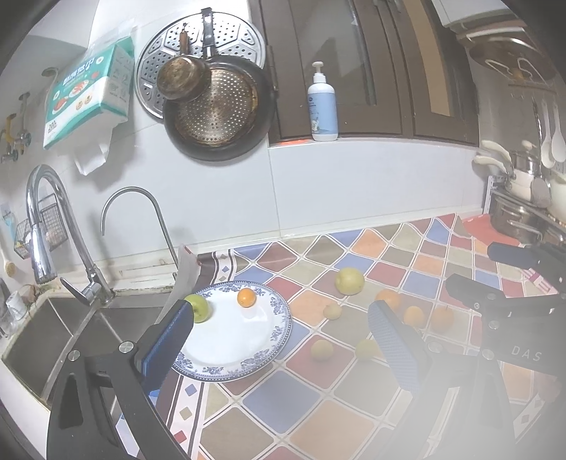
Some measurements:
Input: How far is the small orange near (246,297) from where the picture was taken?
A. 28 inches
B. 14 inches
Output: B
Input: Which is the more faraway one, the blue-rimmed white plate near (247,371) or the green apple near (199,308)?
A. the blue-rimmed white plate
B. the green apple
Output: B
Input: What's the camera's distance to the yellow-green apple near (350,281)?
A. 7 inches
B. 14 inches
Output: B
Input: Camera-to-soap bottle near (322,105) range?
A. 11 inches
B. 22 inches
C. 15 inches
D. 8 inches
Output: C
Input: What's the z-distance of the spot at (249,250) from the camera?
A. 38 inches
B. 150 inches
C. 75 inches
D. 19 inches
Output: D
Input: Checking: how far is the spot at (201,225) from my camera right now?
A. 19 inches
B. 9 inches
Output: A
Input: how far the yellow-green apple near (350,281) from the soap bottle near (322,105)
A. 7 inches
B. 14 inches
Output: B
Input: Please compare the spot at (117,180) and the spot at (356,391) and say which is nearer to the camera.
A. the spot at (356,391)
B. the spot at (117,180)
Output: A
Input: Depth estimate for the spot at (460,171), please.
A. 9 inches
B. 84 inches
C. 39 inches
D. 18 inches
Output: D
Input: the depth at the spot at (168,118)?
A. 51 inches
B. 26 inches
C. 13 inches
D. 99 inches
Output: C
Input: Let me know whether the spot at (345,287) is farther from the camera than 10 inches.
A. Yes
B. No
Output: A
